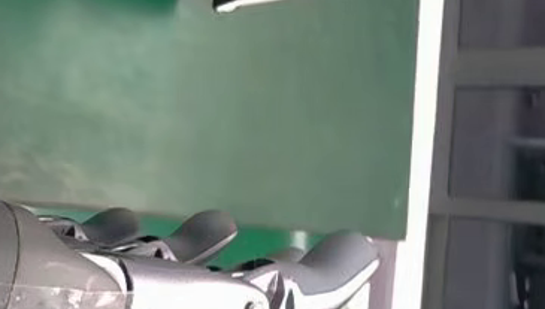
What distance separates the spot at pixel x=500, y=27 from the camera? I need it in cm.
256

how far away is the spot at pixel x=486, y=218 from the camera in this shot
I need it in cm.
253

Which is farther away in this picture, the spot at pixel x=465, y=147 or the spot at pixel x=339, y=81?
spot at pixel x=465, y=147

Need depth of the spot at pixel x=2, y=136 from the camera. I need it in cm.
27

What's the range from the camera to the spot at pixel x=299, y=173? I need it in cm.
50

